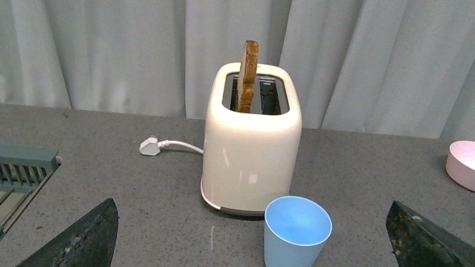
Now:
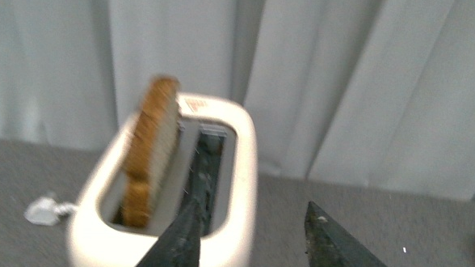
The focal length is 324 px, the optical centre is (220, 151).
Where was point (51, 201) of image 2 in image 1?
[154, 138]
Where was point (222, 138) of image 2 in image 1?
[273, 83]
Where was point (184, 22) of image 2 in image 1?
[238, 18]
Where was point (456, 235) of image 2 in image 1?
[427, 156]
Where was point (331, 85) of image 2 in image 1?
[335, 56]
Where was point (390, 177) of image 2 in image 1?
[380, 122]
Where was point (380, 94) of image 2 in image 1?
[368, 59]
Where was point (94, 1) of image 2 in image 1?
[178, 7]
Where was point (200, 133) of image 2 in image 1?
[260, 82]
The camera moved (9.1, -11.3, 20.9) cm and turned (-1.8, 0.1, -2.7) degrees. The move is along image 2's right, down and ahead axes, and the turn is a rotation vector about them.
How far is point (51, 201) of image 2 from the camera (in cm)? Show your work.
Same point in image 1: (154, 138)
Lens distortion: small
With the camera's turn undone = (154, 138) rotated by (1.8, -0.1, 2.7) degrees = (154, 125)
Disparity in x = 154 - 51 = 103 px
Pixels from centre = 154 - 220 = -66 px
Depth = (focal length * move right - pixels from centre * move ahead) / disparity = (324 * 9.1 - (-66) * 20.9) / 103 = (2948.4 - (-1379.4)) / 103 = 4327.8 / 103 = 42.0 cm
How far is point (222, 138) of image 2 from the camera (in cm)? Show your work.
Same point in image 1: (273, 83)
Lens distortion: small
With the camera's turn undone = (273, 83) rotated by (1.8, -0.1, 2.7) degrees = (276, 75)
Disparity in y = 75 - 138 = -63 px
Pixels from centre = 75 - 151 = -76 px
Depth = (focal length * move down - pixels from centre * move ahead) / disparity = (324 * (-11.3) - (-76) * 20.9) / (-63) = (-3661.2 - (-1588.4)) / (-63) = -2072.8 / (-63) = 32.9 cm
